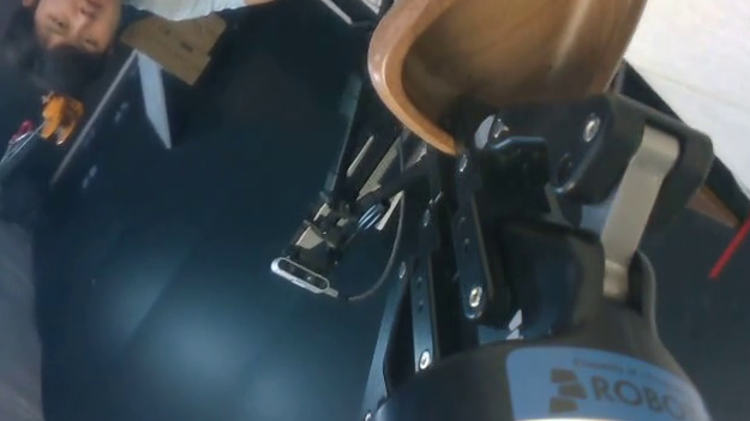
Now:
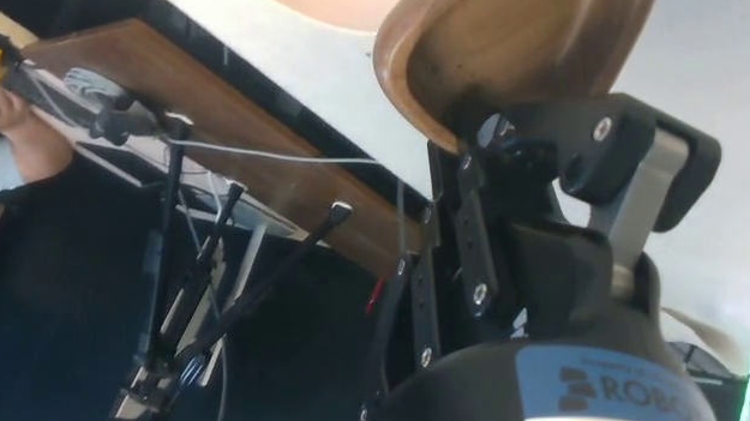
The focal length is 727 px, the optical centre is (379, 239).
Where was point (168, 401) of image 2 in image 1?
[345, 240]
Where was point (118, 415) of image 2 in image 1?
[298, 243]
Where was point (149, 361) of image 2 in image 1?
[332, 200]
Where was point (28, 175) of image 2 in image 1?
out of view
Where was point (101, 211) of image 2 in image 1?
[311, 42]
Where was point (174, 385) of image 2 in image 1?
[352, 227]
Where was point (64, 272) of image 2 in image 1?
[270, 97]
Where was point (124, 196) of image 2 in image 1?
[333, 30]
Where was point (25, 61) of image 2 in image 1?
out of view
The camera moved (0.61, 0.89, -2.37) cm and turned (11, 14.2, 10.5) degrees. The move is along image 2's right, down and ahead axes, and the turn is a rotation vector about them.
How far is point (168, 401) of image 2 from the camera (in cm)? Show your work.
Same point in image 1: (345, 240)
Lens distortion: small
Without the rotation = (345, 240) rotated by (-11, -14.2, -10.5) degrees = (170, 408)
Parallax in y = 408 - 401 = 7 px, too small to triangulate
Depth by eye ≈ 103.3 cm
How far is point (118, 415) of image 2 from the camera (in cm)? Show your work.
Same point in image 1: (298, 243)
Lens distortion: small
Without the rotation = (298, 243) rotated by (-11, -14.2, -10.5) degrees = (119, 423)
Parallax in y = 423 - 415 = 8 px, too small to triangulate
Depth by eye ≈ 103.0 cm
